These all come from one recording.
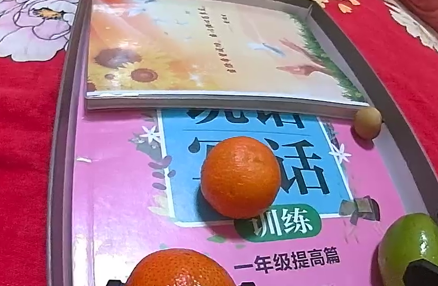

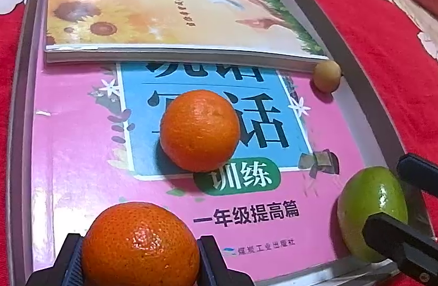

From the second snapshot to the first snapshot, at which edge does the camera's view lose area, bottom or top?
Bottom
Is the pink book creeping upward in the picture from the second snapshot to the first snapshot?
No
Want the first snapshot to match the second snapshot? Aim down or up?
Down
